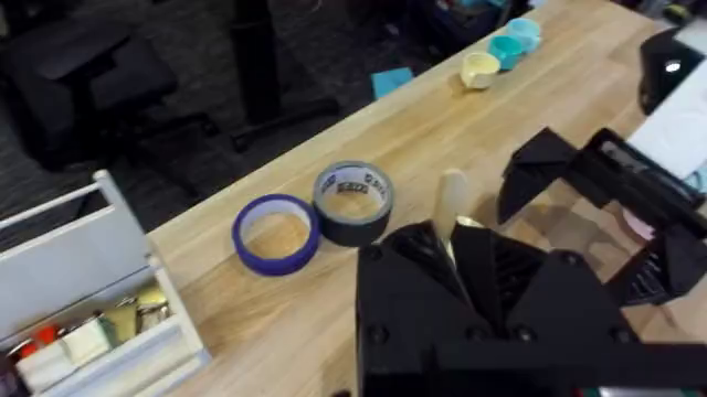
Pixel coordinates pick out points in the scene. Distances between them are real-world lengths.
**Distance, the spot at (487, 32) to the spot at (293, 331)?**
About 192.8 cm

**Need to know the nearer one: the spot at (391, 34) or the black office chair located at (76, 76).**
The black office chair located at (76, 76)

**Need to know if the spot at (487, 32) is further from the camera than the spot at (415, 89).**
Yes

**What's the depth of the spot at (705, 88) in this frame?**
About 32.1 cm

